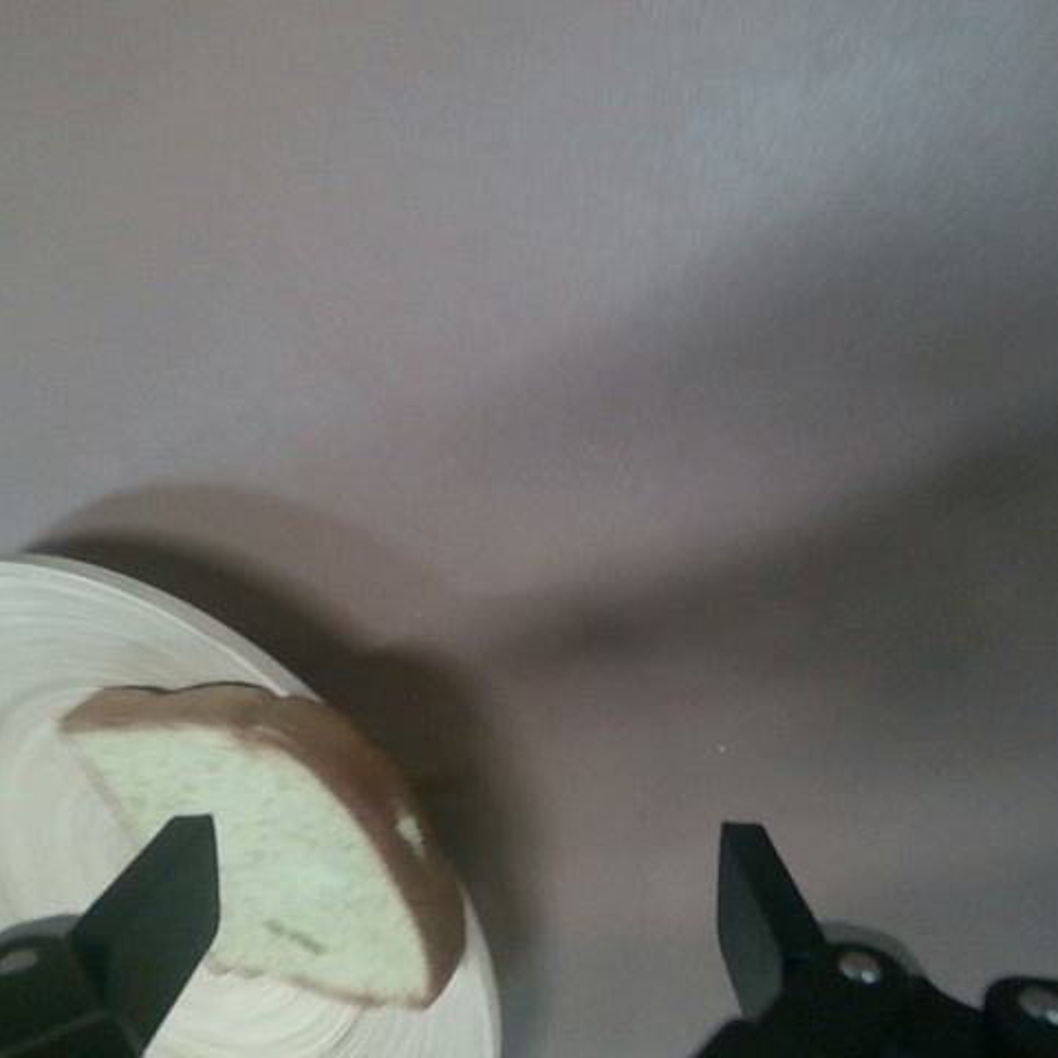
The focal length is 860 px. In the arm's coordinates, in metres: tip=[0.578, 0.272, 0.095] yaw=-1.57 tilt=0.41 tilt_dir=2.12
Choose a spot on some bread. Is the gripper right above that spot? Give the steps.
Bread: pixel (263, 849)
Going straight down, the gripper lands at: (606, 636)
Error right in the picture ≈ -0.093 m
Error up in the picture ≈ -0.063 m
Picture right, in the arm's axes = (cos(yaw), sin(yaw)) = (cos(-1.57), sin(-1.57)) = (0.001, -1.000)
Picture up, in the arm's axes = (-sin(yaw), cos(yaw)) = (1.000, 0.001)
Move = error right * picture right + error up * picture up = -0.093 * (0.001, -1.000) + (-0.063) * (1.000, 0.001) = (-0.063, 0.093) m
Target = tip + move = (0.578, 0.272) + (-0.063, 0.093) = (0.515, 0.365) m
Distance to move = sqrt((-0.063)^2 + 0.093^2) = 0.112 m
Lined up (within 0.02 m)? 0.112 >= 0.02, so no
